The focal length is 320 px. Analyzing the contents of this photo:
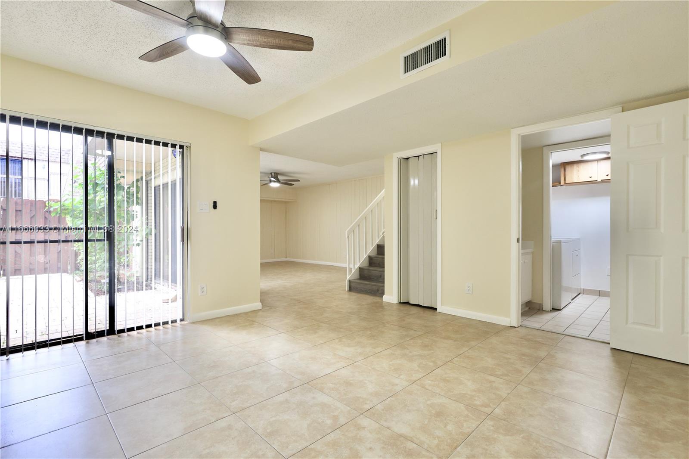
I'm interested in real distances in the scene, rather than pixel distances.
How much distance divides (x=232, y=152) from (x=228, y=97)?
0.82 metres

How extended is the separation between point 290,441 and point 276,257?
9.75 metres

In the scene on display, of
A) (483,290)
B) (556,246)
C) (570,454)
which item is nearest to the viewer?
(570,454)

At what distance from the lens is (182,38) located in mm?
2094

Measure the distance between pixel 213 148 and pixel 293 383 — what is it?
302 cm

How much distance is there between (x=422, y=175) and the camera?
4.61 metres

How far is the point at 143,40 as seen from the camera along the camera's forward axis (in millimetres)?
2508

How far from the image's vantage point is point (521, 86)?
2555 millimetres

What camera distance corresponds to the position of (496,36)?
2055 mm

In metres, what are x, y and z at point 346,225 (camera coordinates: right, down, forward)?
(0.06, -0.12, 9.48)

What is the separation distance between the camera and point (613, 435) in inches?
66.8

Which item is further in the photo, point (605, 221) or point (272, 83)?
point (605, 221)

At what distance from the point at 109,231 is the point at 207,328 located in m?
1.41

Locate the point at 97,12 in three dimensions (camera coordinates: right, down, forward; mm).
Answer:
(-1665, -1464, 2180)

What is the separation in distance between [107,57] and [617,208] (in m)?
4.65

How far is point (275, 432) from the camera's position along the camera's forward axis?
1728 mm

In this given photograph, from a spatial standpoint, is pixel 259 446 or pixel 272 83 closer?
pixel 259 446

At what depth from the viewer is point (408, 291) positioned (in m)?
4.82

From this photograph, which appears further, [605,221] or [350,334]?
[605,221]

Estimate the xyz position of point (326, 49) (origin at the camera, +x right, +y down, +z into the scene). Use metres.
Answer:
(-0.14, -1.46, 2.61)

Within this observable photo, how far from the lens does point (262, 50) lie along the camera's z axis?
8.52ft

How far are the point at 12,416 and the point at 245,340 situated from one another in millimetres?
1612

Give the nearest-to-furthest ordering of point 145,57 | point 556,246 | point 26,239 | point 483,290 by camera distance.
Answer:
point 145,57 < point 26,239 < point 483,290 < point 556,246
